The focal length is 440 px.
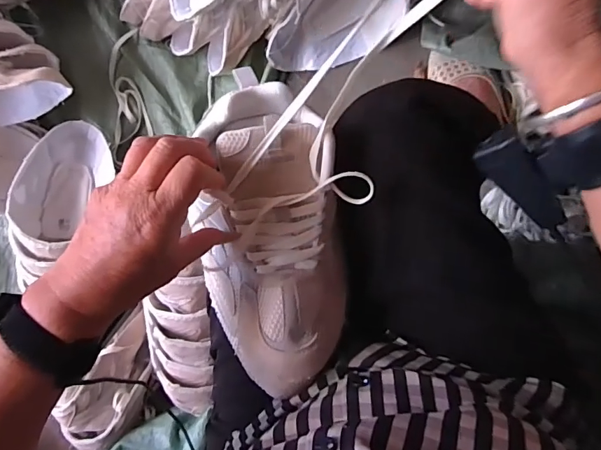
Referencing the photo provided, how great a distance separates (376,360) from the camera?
37.0 centimetres

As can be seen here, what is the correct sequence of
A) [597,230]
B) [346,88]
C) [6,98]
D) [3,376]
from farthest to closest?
1. [6,98]
2. [346,88]
3. [597,230]
4. [3,376]

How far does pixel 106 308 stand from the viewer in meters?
0.277

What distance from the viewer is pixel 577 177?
27.4cm

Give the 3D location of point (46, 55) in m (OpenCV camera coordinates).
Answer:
(-0.403, -0.269, 0.667)

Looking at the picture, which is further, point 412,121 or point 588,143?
point 412,121

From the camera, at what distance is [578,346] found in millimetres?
396

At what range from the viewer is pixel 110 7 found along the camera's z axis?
77.9cm

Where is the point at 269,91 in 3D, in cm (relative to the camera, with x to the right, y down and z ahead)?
(-2.6, -10.8, 35.6)

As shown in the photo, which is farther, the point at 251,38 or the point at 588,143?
the point at 251,38

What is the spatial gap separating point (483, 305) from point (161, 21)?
0.659m

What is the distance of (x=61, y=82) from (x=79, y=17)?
0.188 m

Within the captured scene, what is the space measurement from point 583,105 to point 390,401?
0.215 metres

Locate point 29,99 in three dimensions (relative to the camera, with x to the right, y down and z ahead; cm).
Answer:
(-44.7, -20.7, 69.1)

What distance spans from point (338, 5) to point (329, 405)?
63.4cm

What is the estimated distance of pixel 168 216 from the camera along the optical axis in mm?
274

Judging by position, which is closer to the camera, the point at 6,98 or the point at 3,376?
the point at 3,376

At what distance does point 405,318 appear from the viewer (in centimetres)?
38.3

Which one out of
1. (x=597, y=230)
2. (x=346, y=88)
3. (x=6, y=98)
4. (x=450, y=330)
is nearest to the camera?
(x=597, y=230)

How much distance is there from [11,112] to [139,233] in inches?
24.09

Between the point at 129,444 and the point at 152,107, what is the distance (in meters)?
0.583

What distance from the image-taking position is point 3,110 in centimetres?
70.0

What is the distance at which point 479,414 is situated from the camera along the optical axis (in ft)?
0.912
